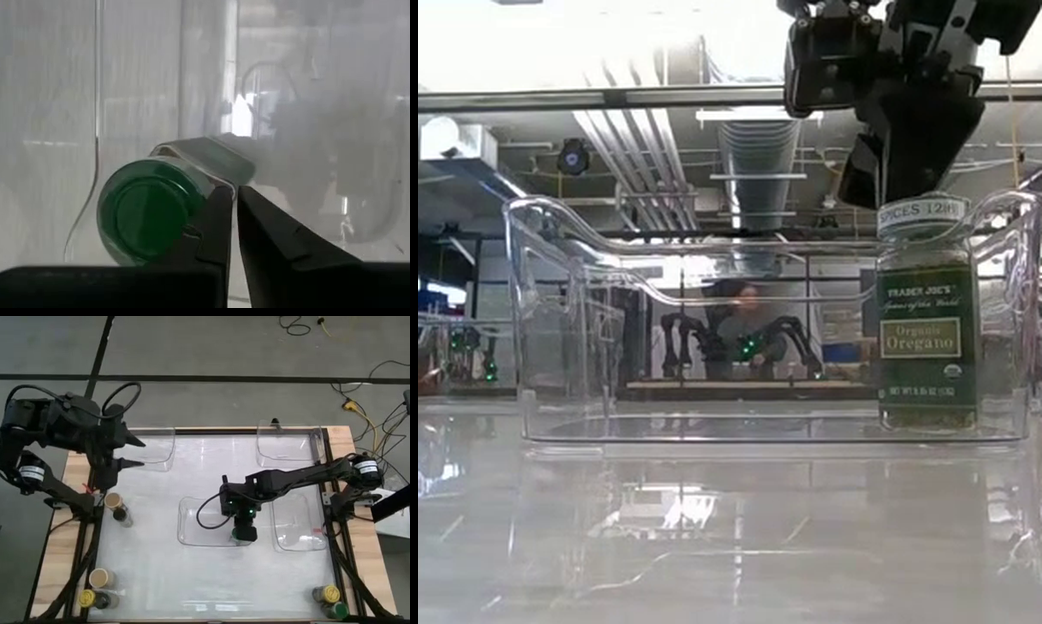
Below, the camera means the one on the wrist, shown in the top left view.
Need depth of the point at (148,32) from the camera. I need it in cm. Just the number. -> 22.6
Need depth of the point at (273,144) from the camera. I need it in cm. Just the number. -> 20.9
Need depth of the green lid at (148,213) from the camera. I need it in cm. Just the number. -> 11.5
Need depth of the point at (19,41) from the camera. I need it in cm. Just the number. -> 25.6
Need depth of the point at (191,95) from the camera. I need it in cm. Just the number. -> 22.1
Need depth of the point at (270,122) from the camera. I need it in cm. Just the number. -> 20.8
